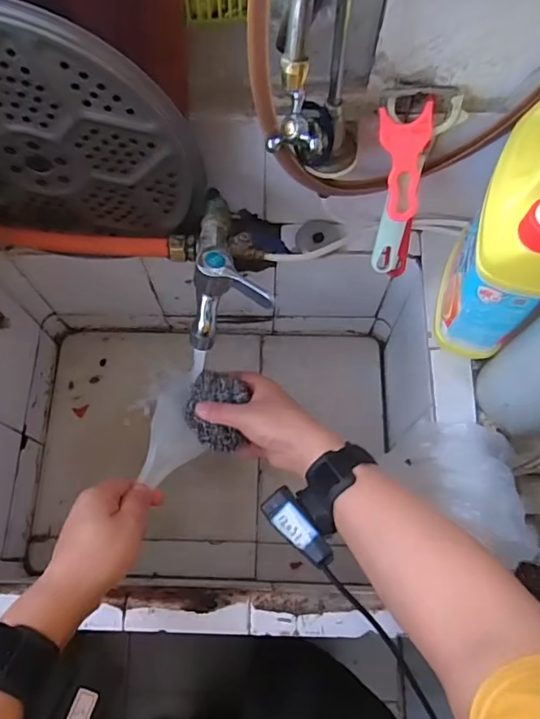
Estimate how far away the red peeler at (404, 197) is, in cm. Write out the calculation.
Edges: (403, 123), (396, 276)
Actual span ≈ 13.8 cm
Span in pixels = √((403 - 396)² + (276 - 123)²) = 153 px
Focal length ≈ 520 px
Distance from the camera = focal length · actual span / span in pixels = 520 · 13.8 / 153 = 46.9 cm
